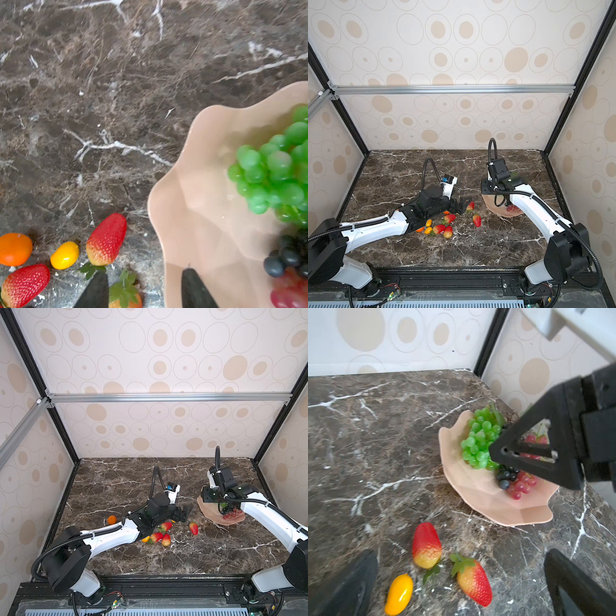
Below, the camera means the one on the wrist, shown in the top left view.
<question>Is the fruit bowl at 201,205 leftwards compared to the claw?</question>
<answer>nope</answer>
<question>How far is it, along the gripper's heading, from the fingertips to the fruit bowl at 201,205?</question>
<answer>12.8 centimeters</answer>
